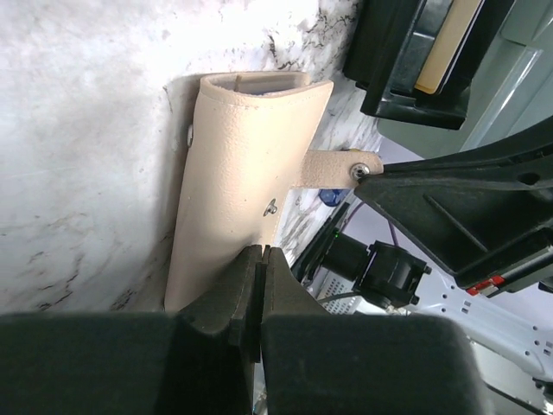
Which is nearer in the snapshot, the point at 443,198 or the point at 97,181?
the point at 97,181

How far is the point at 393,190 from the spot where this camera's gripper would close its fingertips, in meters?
0.079

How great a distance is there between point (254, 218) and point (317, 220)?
11.01 inches

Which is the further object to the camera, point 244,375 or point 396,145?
point 396,145

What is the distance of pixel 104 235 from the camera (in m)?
0.086

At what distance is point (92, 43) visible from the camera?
6.0 centimetres

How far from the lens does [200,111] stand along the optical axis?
9.0 centimetres

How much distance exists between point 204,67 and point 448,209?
0.150 m

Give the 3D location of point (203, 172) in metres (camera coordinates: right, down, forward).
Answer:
(-0.022, -0.011, 0.099)

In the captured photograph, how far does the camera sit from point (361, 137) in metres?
0.406

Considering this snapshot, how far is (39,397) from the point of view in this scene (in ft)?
0.096

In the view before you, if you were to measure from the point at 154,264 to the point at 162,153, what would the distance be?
42 millimetres

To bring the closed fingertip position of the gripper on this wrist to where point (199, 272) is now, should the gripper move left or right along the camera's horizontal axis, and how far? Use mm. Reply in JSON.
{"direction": "left", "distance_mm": 22}

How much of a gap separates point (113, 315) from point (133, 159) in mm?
57

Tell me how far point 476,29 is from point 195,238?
299 millimetres

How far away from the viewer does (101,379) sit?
0.030 m

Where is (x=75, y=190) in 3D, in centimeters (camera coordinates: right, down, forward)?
(-4.3, -0.4, 7.1)

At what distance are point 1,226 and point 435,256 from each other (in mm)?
200

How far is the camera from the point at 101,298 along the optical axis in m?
0.097

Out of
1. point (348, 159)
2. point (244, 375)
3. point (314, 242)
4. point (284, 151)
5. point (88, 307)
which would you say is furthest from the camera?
point (314, 242)

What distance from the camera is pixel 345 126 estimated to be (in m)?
0.294

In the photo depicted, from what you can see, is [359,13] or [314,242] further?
[314,242]

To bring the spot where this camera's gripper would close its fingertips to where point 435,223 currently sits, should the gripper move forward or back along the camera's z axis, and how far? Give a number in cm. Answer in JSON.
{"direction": "forward", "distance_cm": 4.1}

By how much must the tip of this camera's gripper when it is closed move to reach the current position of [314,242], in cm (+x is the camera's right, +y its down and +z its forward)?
(5.5, 2.4, 32.0)

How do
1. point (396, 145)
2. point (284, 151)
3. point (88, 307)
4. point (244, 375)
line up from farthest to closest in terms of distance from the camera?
point (396, 145), point (284, 151), point (88, 307), point (244, 375)

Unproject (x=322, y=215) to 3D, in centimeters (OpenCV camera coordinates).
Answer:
(5.3, 0.5, 41.3)

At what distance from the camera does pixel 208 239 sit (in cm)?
11.2
